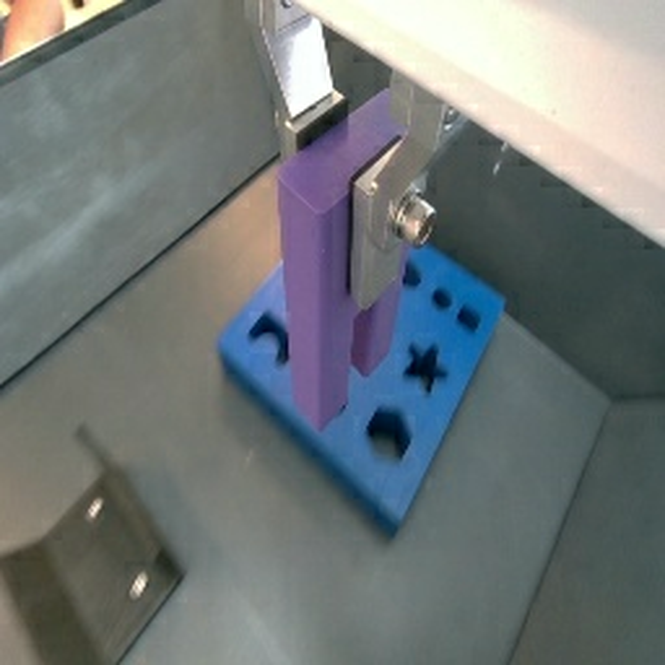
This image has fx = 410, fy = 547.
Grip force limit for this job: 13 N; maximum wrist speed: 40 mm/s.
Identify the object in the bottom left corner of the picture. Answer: A dark angled bracket with two screws
Compute the depth difference, the surface at column 533, row 380 minus the surface at column 151, row 642. [centimeters] Round it. Write numbers in words. Answer: eleven centimetres
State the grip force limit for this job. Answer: The grip force limit is 13 N.
What margin of depth does the surface at column 50, row 219 have over the block at column 326, row 274? [centimeters] Round it. Write numbers in words. Answer: thirty-four centimetres
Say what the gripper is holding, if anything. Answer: A purple block
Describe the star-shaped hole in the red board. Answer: The board is blue, not red.
